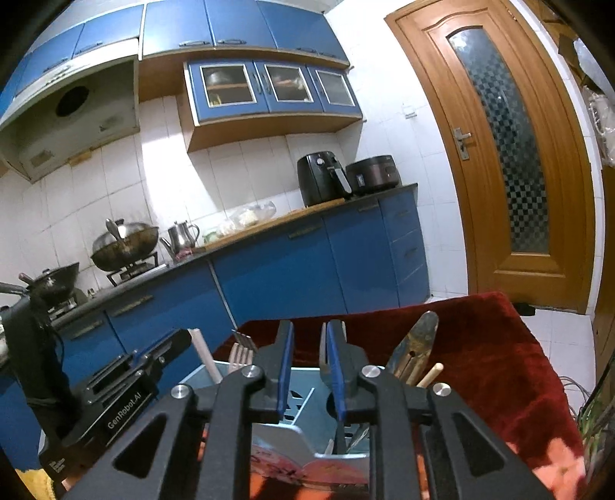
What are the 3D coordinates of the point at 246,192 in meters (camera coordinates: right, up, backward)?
(-0.344, 0.417, -1.239)

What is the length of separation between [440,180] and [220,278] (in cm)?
125.5

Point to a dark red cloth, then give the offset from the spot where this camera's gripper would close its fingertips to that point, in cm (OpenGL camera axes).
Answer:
(481, 346), offset (22.5, -6.8, -10.6)

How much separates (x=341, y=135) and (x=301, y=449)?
1822 mm

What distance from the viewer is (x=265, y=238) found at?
785 mm

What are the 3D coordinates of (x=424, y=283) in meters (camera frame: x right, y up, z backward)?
(0.774, -0.112, -1.436)

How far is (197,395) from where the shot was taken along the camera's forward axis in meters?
0.07

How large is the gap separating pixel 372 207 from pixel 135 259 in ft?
3.47

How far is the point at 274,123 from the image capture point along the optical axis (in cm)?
108.2

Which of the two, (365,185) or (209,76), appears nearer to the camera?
(209,76)

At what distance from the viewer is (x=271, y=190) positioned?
52.10 inches

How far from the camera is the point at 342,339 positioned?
10.2cm

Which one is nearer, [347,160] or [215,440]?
[215,440]

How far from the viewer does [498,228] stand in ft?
3.17

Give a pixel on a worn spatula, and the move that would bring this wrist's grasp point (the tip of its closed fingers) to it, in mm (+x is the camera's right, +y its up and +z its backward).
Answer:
(417,342), offset (57, -4, 17)

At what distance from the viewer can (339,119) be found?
1274mm

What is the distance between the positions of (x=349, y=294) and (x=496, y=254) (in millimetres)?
906

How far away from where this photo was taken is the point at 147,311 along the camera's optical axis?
1.874 feet

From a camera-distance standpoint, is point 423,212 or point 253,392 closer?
point 253,392
